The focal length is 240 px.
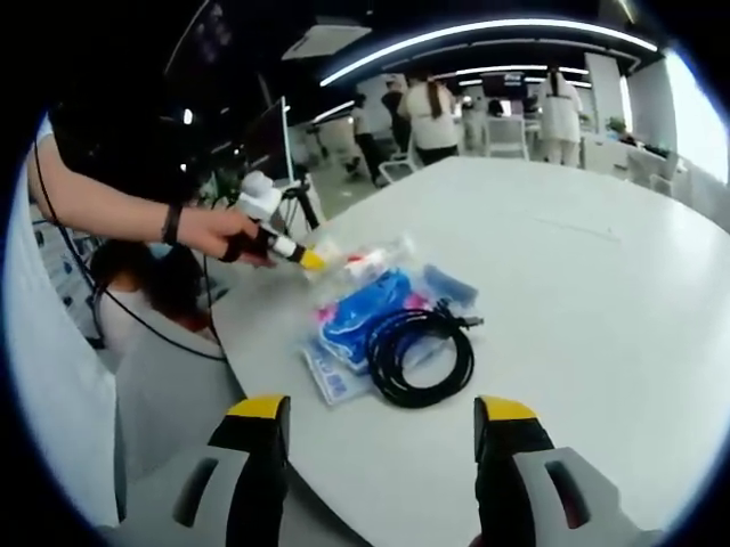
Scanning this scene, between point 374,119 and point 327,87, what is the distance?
1.755 meters

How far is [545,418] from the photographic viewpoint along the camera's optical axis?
0.498ft

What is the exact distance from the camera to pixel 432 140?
6.081 ft

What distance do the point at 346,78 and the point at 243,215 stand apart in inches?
204.01

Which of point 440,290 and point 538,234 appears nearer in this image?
point 440,290

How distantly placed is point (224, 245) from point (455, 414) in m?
0.362

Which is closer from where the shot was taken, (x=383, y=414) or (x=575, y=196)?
(x=383, y=414)

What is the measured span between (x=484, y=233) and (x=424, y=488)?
1.360 feet

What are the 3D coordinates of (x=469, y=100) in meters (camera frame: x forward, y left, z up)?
(2.752, -1.462, 2.843)

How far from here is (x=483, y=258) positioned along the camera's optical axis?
0.359 meters

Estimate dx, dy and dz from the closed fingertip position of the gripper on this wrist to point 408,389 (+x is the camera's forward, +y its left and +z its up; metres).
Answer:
(0.088, -0.021, -0.047)

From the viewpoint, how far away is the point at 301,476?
168 millimetres

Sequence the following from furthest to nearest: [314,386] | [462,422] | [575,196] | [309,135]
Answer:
[309,135] > [575,196] > [314,386] > [462,422]

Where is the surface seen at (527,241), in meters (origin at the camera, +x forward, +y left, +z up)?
(0.361, -0.268, 0.075)

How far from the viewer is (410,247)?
1.281 feet

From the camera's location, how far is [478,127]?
10.053ft

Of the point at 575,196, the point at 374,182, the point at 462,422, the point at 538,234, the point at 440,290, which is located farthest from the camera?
the point at 374,182

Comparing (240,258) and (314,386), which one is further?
(240,258)

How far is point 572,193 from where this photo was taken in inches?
18.45

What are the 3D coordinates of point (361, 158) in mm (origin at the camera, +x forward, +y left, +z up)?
(4061, 265, 2310)

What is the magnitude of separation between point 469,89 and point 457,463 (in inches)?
166.95

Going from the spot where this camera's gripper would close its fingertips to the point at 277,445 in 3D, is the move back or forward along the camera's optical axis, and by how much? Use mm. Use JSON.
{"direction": "back", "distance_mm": 58}

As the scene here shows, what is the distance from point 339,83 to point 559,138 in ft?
13.726

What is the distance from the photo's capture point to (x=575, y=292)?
24.5 cm

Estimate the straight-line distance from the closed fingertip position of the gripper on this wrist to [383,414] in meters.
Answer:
0.110

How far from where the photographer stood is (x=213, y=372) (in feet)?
0.969

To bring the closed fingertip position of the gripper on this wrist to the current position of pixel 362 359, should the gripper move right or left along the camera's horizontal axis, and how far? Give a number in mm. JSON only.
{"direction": "left", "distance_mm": 25}
